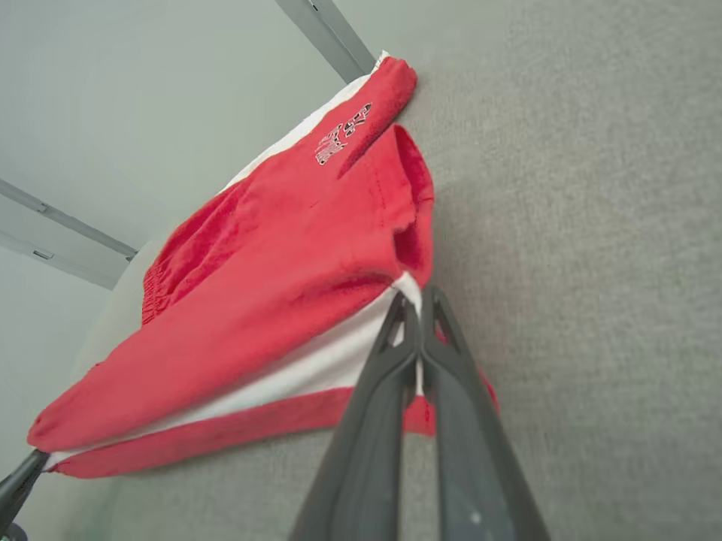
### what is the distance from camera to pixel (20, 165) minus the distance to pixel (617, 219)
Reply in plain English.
Something like 87.4 cm.

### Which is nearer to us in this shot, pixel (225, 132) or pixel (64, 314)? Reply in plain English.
Closer: pixel (225, 132)

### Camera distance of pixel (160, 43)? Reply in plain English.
Somewhere near 68.1 cm.

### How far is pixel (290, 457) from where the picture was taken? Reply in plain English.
17.9 cm.

